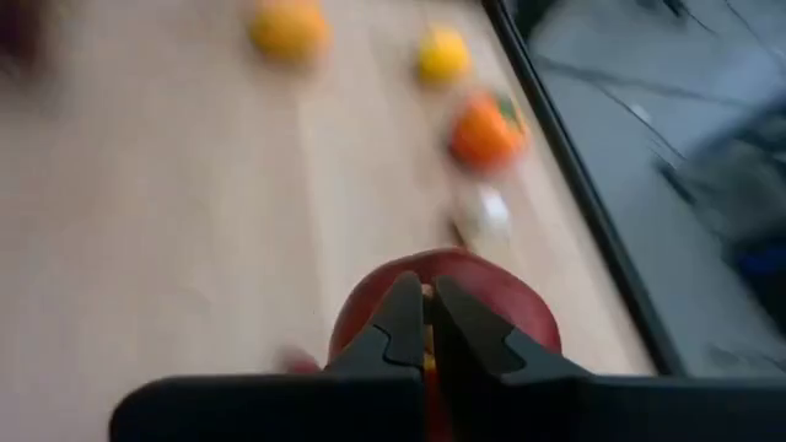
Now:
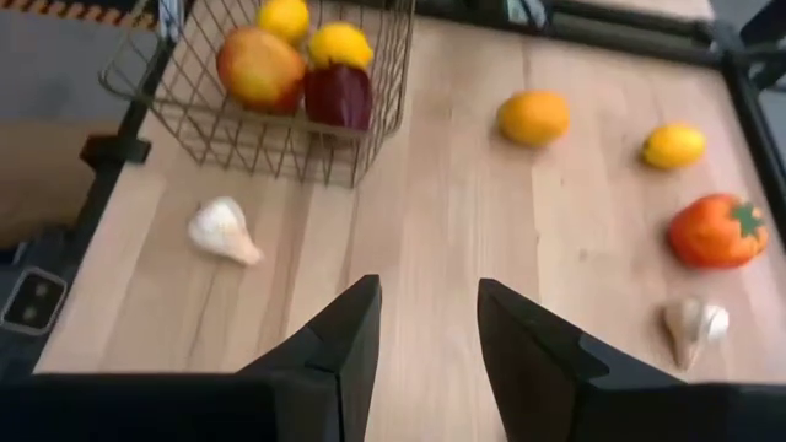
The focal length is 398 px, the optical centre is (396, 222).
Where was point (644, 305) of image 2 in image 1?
[430, 207]
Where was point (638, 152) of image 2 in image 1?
[412, 64]
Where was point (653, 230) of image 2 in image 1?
[433, 138]
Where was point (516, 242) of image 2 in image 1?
[280, 160]
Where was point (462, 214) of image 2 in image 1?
[206, 135]
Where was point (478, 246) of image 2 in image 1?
[229, 169]
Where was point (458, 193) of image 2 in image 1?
[200, 112]
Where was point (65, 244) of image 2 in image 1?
out of view
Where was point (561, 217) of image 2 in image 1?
[334, 131]
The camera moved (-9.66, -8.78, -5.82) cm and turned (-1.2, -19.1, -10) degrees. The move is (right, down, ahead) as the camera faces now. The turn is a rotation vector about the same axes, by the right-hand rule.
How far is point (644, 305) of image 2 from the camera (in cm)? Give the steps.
Match in image 1: (430, 207)
Lens distortion: small
With the camera's turn undone = (430, 207) rotated by (1.2, 19.1, 10) degrees = (576, 216)
Parallax in y = 216 − 305 = -89 px
Pixels from centre = 216 − 222 = -6 px
Depth = (focal length × move down − pixels from centre × move ahead) ÷ parallax = (398 × (-8.78) − (-6) × (-5.82)) ÷ (-89) = (-3494.44 − 34.92) ÷ (-89) = -3529.36 ÷ (-89) = 39.7 cm
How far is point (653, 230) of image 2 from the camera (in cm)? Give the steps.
Match in image 1: (433, 138)
Lens distortion: small
With the camera's turn undone = (433, 138) rotated by (1.2, 19.1, 10) degrees = (594, 141)
Parallax in y = 141 − 230 = -89 px
Pixels from centre = 141 − 222 = -81 px
Depth = (focal length × move down − pixels from centre × move ahead) ÷ parallax = (398 × (-8.78) − (-81) × (-5.82)) ÷ (-89) = (-3494.44 − 471.42) ÷ (-89) = -3965.86 ÷ (-89) = 44.6 cm
